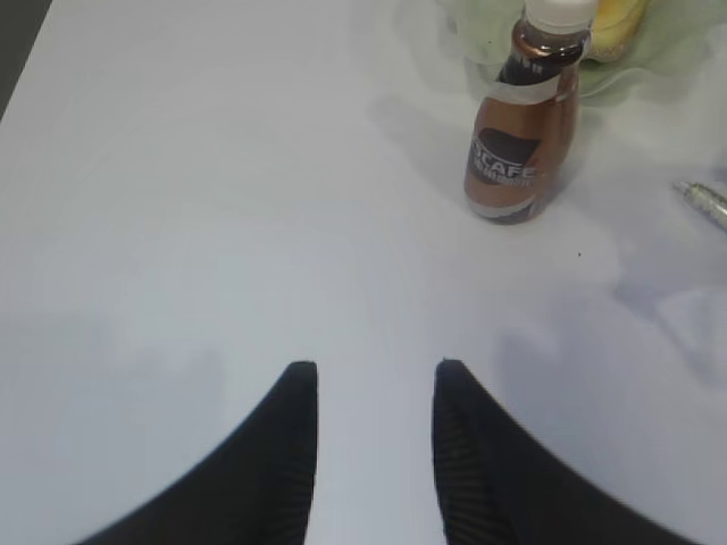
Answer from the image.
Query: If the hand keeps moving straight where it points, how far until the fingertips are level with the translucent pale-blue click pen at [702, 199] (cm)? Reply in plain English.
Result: To be level with the translucent pale-blue click pen at [702, 199], the gripper must still advance 27.8 cm.
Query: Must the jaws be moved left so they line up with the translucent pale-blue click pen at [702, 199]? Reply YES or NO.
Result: NO
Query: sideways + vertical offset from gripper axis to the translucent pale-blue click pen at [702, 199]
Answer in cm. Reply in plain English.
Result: To center the translucent pale-blue click pen at [702, 199] on the tool axis, the gripper moves 23.0 cm right and 3.2 cm down.
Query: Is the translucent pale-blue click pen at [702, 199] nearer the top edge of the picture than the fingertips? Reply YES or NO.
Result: YES.
